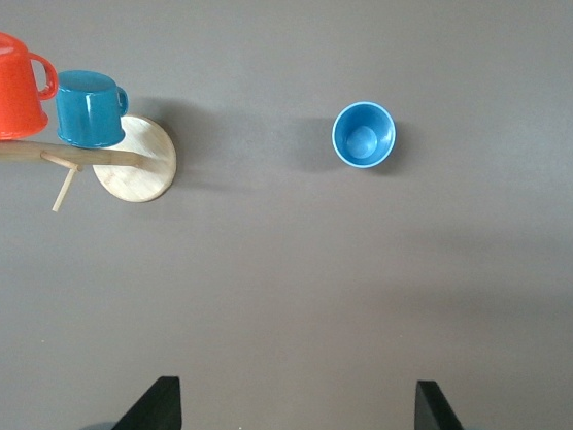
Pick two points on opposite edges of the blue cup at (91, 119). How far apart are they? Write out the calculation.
Actual size ≈ 8.8 cm
Edge pixels: (91, 72), (91, 147)
Apparent size = 147 - 72 = 75 px
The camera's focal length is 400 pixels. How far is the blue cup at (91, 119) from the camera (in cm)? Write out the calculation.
Depth = focal length × actual size / apparent size = 400 × 8.8 / 75 = 46.9 cm
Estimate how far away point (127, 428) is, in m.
0.12
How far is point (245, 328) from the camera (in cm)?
66.2
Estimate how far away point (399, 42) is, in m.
0.57
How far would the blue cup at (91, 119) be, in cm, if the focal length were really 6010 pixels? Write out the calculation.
Depth = focal length × actual size / apparent size = 6010 × 8.8 / 75 = 705.2 cm
